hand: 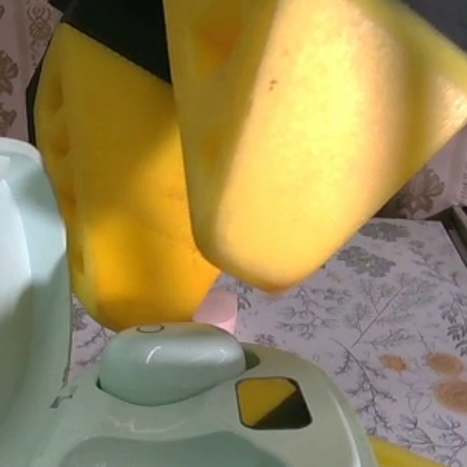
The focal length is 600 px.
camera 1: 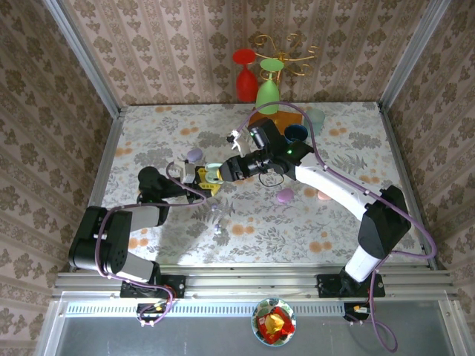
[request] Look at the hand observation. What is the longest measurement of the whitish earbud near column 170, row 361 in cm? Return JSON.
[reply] {"answer_cm": 2.0}
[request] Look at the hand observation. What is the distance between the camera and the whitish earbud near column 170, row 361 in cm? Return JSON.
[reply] {"answer_cm": 8.0}
